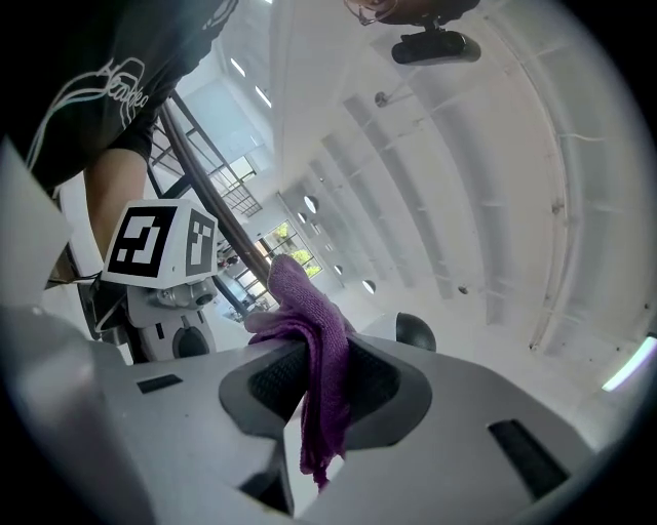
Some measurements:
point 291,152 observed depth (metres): 4.0
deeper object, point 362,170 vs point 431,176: point 362,170
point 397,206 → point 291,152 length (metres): 3.4
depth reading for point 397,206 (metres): 3.6
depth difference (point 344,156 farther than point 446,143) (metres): 2.3
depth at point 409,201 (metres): 3.2
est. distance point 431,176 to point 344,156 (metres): 2.5
